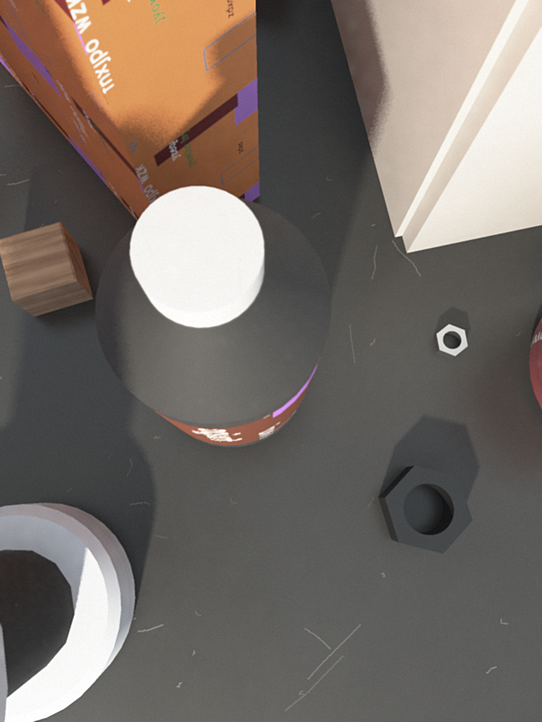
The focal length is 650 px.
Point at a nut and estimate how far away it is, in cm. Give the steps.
Pixel: (456, 335)
Edge pixels: (436, 352), (463, 330)
Size in pixels = √((463 − 436)² + (352 − 330)²) = 35 px
True size ≈ 1.6 cm
Distance from the camera = focal length × true size / size in pixels = 650 × 1.6 / 35 = 29.7 cm
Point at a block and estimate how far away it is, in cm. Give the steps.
Pixel: (44, 269)
Edge pixels: (32, 230), (56, 310)
Size in pixels = √((56 − 32)² + (310 − 230)²) = 84 px
True size ≈ 3.8 cm
Distance from the camera = focal length × true size / size in pixels = 650 × 3.8 / 84 = 29.4 cm
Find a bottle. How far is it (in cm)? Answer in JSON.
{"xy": [220, 321], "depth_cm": 15.4}
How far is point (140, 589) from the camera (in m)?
0.278
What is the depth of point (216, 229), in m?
0.147
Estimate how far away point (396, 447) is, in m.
0.291
